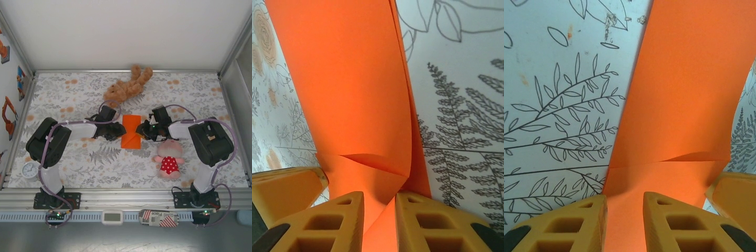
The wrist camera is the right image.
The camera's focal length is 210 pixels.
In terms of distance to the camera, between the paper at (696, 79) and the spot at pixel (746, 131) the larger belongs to the spot at pixel (746, 131).
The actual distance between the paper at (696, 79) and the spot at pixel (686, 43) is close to twenty millimetres.
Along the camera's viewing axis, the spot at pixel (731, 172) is one hundred fifty-eight millimetres out.
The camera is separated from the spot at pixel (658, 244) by sixty millimetres.
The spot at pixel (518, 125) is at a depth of sixty-two millimetres.
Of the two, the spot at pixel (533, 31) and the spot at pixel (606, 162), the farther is the spot at pixel (606, 162).
